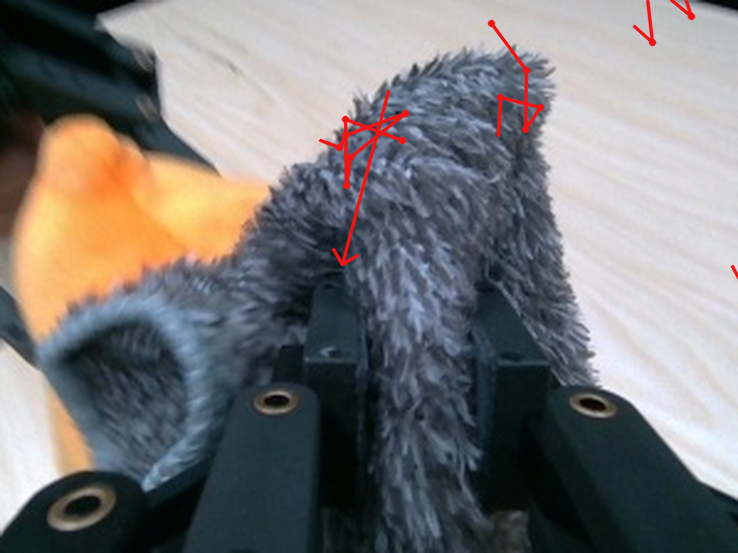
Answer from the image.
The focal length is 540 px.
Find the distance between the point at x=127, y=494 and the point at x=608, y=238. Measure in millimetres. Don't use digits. two hundred seventy millimetres
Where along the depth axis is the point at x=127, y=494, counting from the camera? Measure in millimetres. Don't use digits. fifty-seven millimetres
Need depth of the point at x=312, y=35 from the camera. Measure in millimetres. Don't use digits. four hundred sixty-one millimetres
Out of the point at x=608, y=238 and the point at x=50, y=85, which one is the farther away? the point at x=608, y=238
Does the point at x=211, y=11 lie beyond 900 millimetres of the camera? no
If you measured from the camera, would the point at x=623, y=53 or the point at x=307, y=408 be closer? the point at x=307, y=408
